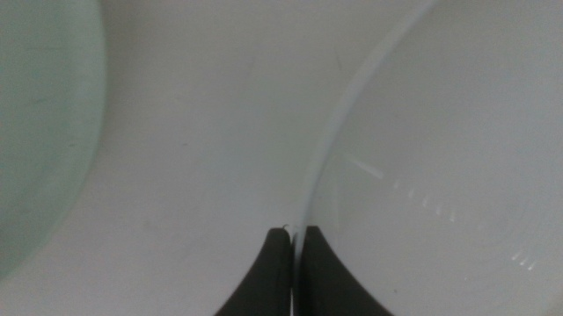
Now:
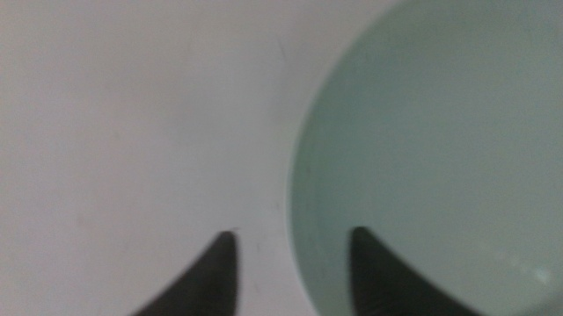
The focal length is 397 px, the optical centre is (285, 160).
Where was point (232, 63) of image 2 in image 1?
[298, 77]
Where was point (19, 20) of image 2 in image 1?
[103, 35]
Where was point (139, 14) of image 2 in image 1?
[215, 30]
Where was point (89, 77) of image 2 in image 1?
[167, 90]
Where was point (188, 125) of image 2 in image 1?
[255, 136]
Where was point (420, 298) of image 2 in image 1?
on the gripper
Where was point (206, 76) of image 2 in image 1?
[273, 90]
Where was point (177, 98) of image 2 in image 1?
[246, 110]
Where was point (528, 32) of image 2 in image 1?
out of view
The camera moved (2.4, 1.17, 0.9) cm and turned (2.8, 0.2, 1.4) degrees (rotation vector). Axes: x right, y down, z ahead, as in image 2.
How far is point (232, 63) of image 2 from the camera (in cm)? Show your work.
Match in image 1: (298, 77)
Lens distortion: small
Corrected for the turn = (298, 77) rotated by (-2.8, -0.2, -1.4) degrees = (295, 97)
Shift in x = 295 - 232 = 63 px
Pixels from centre = 295 - 285 = 10 px
Depth = (focal length * move right - pixels from centre * move ahead) / shift = (397 * 2.4 - 10 * 0.9) / 63 = (952.8 - 9) / 63 = 943.8 / 63 = 15.0 cm
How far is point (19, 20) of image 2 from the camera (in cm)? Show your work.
Match in image 1: (103, 35)
Lens distortion: small
Corrected for the turn = (103, 35) rotated by (-2.8, -0.2, -1.4) degrees = (101, 60)
Shift in x = 101 - 19 = 82 px
Pixels from centre = 101 - 285 = -184 px
Depth = (focal length * move right - pixels from centre * move ahead) / shift = (397 * 2.4 - (-184) * 0.9) / 82 = (952.8 - (-165.6)) / 82 = 1118.4 / 82 = 13.6 cm
